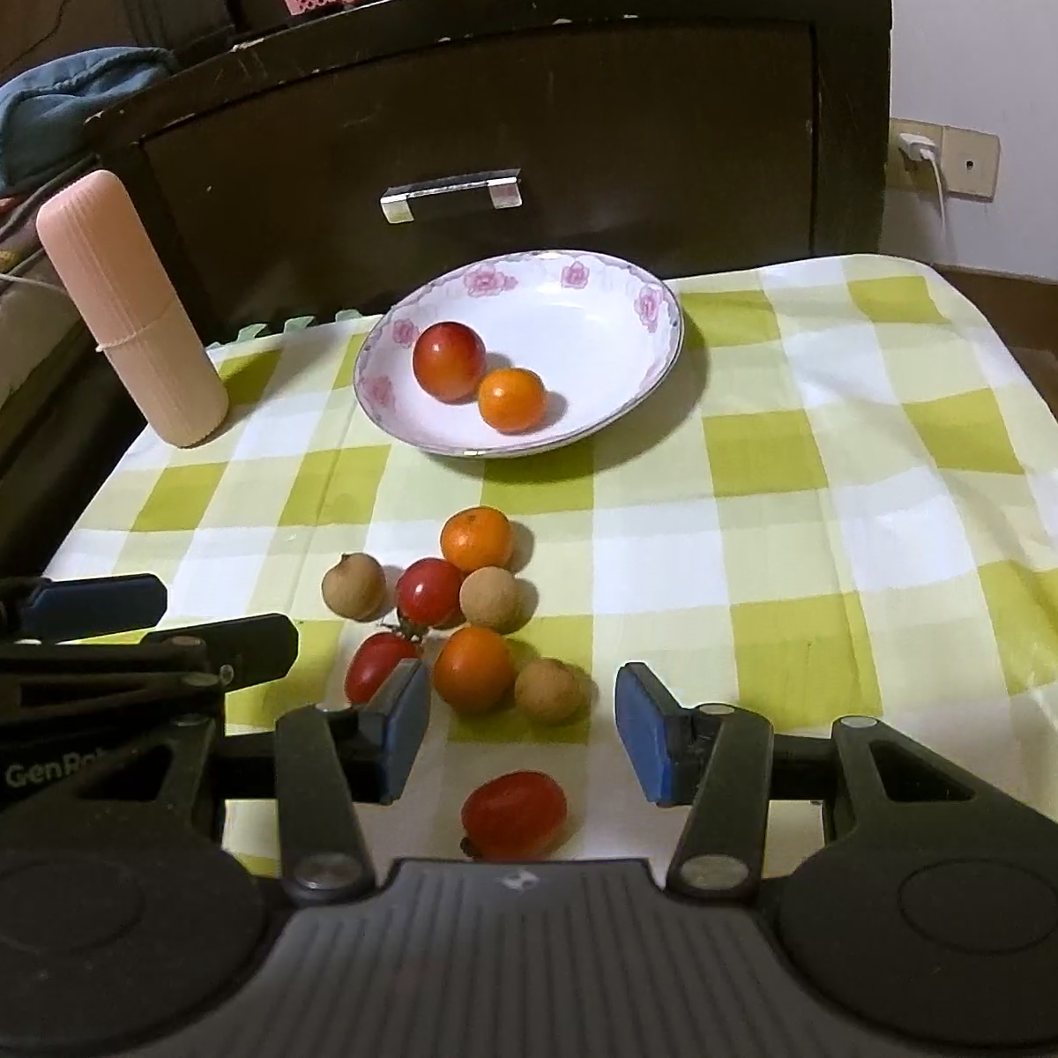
How wide is the longan from the gripper's point of view, in centimetres? Leave out the unit. 2.8
From the camera's point of view, is the lone red tomato or the white flowered bowl farther away? white flowered bowl
Which of these two is further from the camera: the longan, the tall pink ribbed container? tall pink ribbed container
